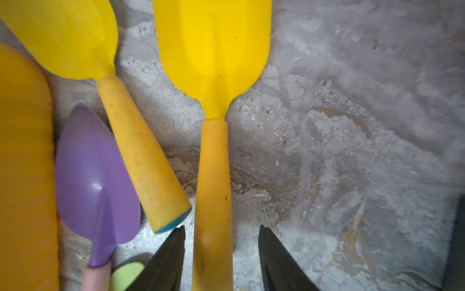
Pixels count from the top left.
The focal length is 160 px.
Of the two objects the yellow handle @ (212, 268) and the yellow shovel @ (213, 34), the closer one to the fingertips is the yellow handle.
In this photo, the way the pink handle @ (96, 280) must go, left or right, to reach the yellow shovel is right.
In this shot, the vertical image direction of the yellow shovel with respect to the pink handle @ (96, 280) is up.
